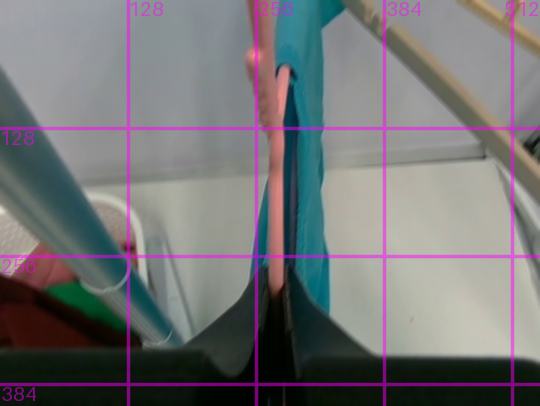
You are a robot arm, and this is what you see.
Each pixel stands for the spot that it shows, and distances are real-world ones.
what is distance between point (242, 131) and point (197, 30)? 0.173 m
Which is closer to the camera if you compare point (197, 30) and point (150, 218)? point (197, 30)
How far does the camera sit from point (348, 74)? 0.497 m
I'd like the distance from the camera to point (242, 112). 0.540 m
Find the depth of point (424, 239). 0.584 m
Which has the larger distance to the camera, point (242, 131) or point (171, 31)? point (242, 131)
